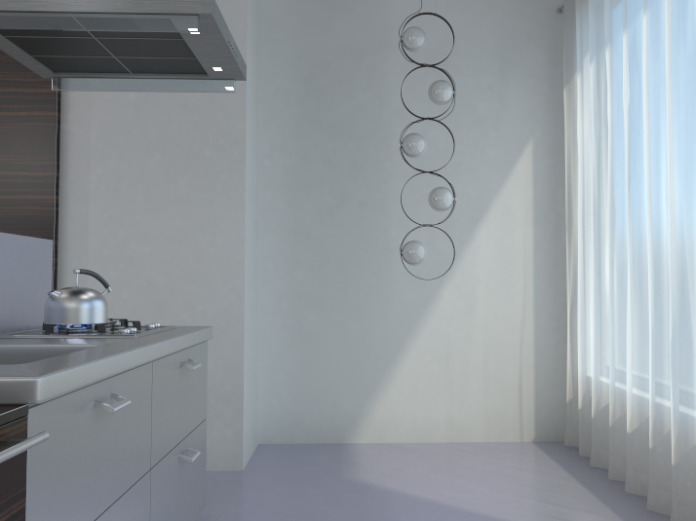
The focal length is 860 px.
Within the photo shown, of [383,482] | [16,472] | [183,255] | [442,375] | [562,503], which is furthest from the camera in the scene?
[442,375]

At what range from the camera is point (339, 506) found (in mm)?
4311

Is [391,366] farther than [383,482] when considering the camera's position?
Yes

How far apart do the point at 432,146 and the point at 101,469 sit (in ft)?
13.8

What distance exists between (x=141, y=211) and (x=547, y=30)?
3.12 metres

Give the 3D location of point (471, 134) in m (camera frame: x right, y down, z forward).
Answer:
(0.88, -0.89, 6.09)

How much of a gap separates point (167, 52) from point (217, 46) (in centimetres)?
26

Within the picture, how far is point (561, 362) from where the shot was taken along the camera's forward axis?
6043 mm

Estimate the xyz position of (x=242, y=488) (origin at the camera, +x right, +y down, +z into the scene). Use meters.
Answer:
(-0.57, 1.23, 4.73)

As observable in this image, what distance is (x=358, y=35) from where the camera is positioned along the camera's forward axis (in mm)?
6118

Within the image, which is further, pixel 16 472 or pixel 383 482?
pixel 383 482

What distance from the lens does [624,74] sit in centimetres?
453

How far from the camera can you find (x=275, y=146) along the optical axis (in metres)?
6.09

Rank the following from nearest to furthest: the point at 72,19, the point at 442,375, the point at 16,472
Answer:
the point at 16,472
the point at 72,19
the point at 442,375

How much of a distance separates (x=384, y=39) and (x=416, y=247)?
169 centimetres

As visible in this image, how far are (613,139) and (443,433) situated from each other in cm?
242

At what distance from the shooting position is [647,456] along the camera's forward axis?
4356 mm

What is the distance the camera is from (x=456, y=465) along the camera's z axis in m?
5.25

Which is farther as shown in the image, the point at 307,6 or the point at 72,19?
the point at 307,6

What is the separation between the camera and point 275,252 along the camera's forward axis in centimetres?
608

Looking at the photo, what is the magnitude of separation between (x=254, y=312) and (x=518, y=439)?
2.04 metres

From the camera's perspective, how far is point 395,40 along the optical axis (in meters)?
6.11

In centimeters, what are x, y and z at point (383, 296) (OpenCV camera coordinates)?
(25, 25, 606)
